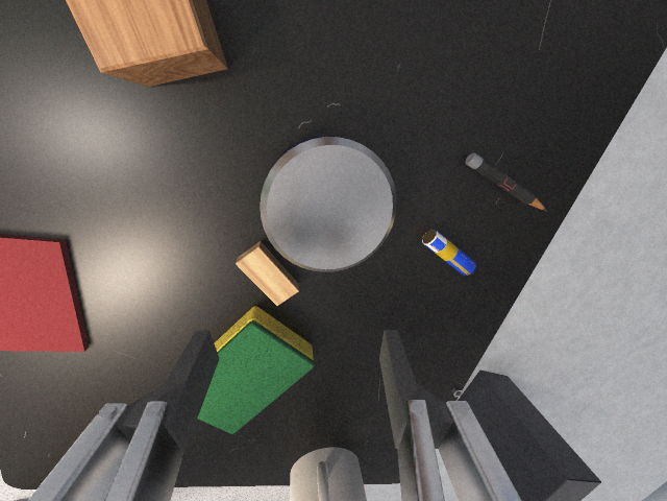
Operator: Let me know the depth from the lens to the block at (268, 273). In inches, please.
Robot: 8.0 in
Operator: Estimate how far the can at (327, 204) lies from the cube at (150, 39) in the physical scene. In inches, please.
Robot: 4.2 in
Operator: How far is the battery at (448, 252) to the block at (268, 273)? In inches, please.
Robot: 5.5 in
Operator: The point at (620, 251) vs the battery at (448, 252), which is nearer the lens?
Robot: The battery at (448, 252)
